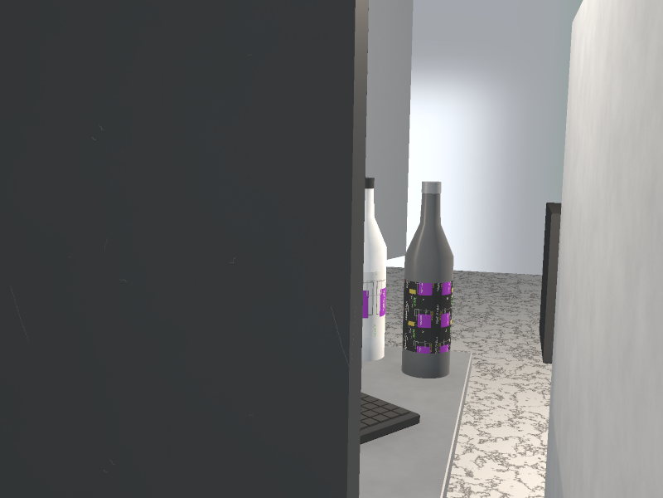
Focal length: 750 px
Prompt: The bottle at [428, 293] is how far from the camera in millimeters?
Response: Somewhere near 1141 mm.

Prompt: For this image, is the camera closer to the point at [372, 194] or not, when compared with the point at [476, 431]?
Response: Yes

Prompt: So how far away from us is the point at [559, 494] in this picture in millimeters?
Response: The point at [559, 494] sits about 985 mm away.

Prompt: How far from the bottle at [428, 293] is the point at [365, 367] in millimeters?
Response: Close to 171 mm.

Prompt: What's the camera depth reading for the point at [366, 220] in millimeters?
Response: The depth is 1230 mm.

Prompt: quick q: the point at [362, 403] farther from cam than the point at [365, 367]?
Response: No

